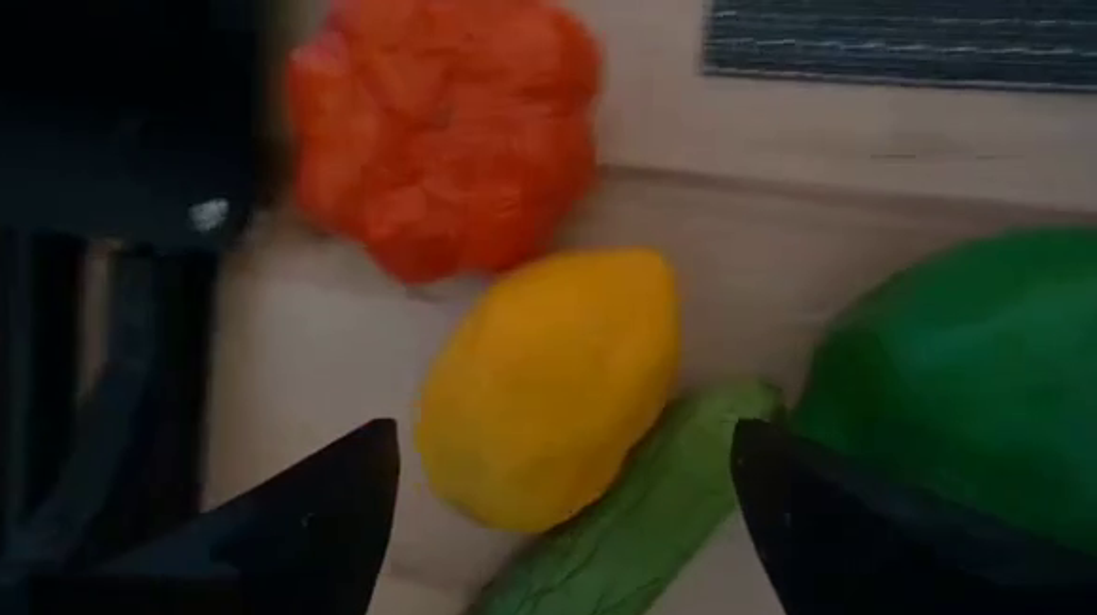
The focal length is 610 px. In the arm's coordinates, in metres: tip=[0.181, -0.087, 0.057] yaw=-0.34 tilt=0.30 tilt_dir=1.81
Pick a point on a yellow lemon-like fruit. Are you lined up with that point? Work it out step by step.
Yellow lemon-like fruit: pixel (546, 385)
Spot straight below the gripper: (584, 414)
Offset right in the picture ≈ -0.008 m
Offset up in the picture ≈ 0.008 m
Picture right, in the arm's axes = (cos(yaw), sin(yaw)) = (cos(-0.34), sin(-0.34)) = (0.943, -0.333)
Picture up, in the arm's axes = (-sin(yaw), cos(yaw)) = (0.333, 0.943)
Move = offset right · picture right + offset up · picture up = -0.008 · (0.943, -0.333) + 0.008 · (0.333, 0.943) = (-0.005, 0.010) m
Target = tip + move = (0.181, -0.087) + (-0.005, 0.010) = (0.176, -0.077) m
Length of the move = √((-0.005)² + 0.010²) = 0.011 m
Lined up (within 0.02 m)? 0.011 < 0.02, so yes
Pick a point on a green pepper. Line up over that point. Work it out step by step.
Green pepper: pixel (965, 359)
Spot straight below the gripper: (584, 414)
Offset right in the picture ≈ 0.073 m
Offset up in the picture ≈ 0.016 m
Picture right, in the arm's axes = (cos(yaw), sin(yaw)) = (cos(-0.34), sin(-0.34)) = (0.943, -0.333)
Picture up, in the arm's axes = (-sin(yaw), cos(yaw)) = (0.333, 0.943)
Move = offset right · picture right + offset up · picture up = 0.073 · (0.943, -0.333) + 0.016 · (0.333, 0.943) = (0.074, -0.009) m
Target = tip + move = (0.181, -0.087) + (0.074, -0.009) = (0.255, -0.096) m
Length of the move = √(0.074² + (-0.009)²) = 0.075 m
Lined up before the move (within 0.02 m)? 0.075 ≥ 0.02, so no
